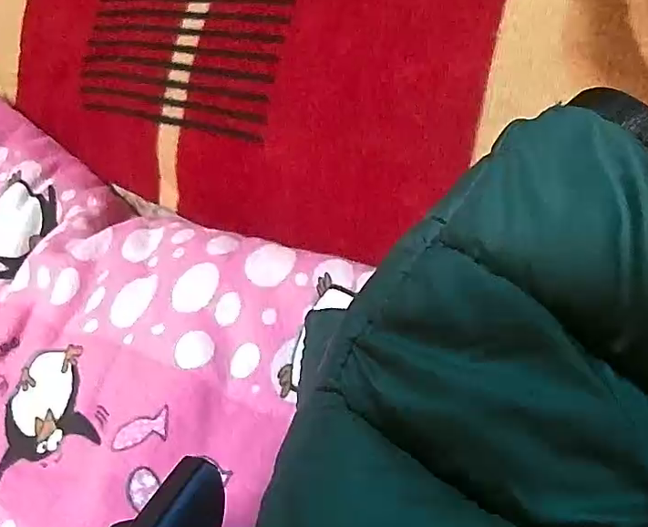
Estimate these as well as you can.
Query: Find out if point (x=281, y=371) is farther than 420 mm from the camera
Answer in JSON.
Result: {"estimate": false}
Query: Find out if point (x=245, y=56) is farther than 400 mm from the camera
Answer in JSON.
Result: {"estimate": false}
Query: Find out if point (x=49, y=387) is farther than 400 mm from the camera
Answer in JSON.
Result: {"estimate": false}
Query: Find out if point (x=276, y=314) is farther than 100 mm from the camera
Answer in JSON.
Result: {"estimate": true}
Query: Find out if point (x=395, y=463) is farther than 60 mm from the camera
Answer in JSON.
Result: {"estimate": true}
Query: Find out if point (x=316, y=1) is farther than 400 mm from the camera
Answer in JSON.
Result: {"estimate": false}
